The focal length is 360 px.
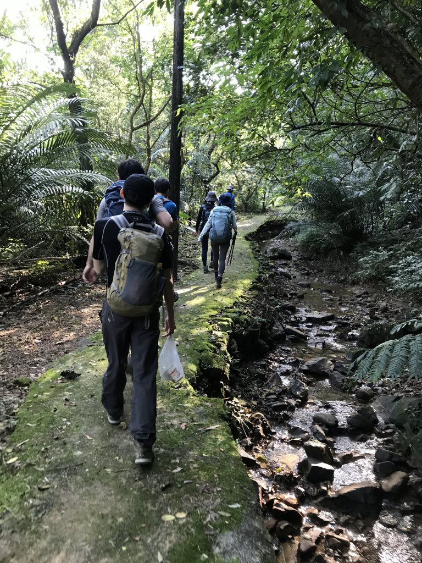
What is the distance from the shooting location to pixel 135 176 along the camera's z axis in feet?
7.79

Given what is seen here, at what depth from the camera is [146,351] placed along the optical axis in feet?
8.05

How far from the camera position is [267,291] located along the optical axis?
349 inches

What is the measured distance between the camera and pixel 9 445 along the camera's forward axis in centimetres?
269

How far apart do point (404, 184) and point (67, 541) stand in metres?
6.42

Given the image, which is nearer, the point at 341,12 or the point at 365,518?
the point at 341,12

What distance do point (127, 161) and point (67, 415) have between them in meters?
2.18

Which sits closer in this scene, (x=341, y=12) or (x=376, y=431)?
(x=341, y=12)

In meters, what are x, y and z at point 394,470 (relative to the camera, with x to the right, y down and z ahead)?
(1.78, 1.83, 3.52)

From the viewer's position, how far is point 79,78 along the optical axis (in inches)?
480

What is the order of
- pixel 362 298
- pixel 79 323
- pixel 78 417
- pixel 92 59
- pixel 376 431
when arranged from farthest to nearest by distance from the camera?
pixel 92 59, pixel 362 298, pixel 79 323, pixel 376 431, pixel 78 417

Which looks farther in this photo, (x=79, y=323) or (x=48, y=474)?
(x=79, y=323)

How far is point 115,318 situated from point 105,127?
15862mm

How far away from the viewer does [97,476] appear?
7.86ft

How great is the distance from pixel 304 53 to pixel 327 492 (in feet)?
13.0

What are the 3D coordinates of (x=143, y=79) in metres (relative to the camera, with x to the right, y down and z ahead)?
(-1.94, -5.81, 10.45)

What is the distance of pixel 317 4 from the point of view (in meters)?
2.51

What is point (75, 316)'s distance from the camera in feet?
18.2

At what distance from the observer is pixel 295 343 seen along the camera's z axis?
266 inches

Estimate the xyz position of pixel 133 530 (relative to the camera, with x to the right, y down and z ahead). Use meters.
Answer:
(-0.43, 1.39, 2.02)

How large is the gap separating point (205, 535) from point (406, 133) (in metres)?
4.08

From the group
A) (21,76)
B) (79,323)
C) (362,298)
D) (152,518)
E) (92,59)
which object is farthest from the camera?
(92,59)

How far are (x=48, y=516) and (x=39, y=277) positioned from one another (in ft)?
17.1
